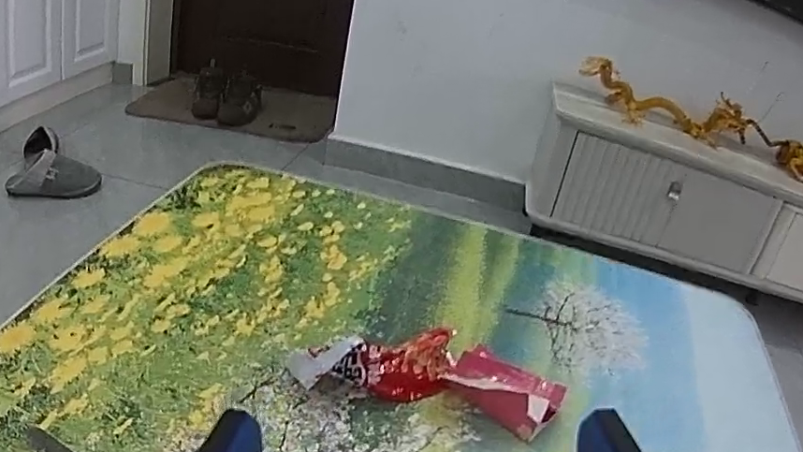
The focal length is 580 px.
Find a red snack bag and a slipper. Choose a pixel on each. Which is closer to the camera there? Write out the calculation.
Red snack bag: at (509, 393), depth ≈ 32.8 cm
Slipper: at (62, 178), depth ≈ 129.7 cm
Compare the depths: 32.8 < 129.7
Answer: red snack bag
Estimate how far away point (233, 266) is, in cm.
43.3
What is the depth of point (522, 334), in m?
0.428
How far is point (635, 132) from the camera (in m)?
1.264
